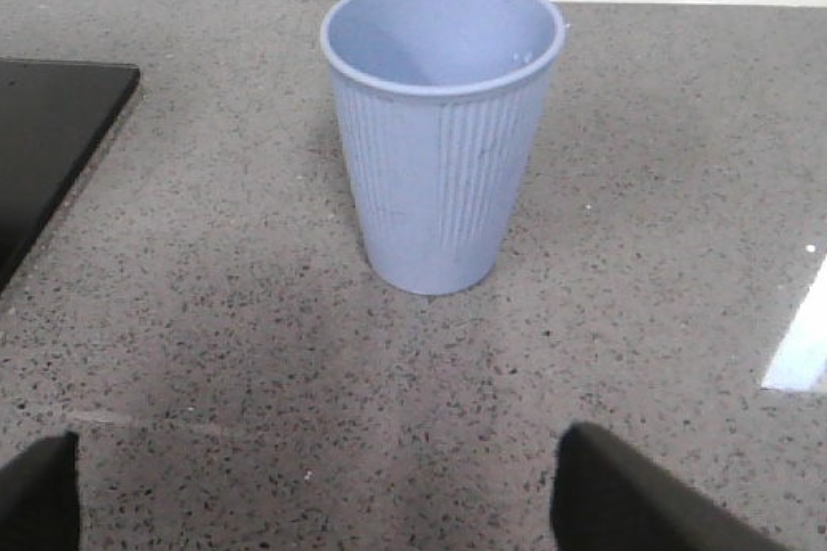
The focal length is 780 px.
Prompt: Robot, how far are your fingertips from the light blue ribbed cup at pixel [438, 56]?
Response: 236 millimeters from the fingertips.

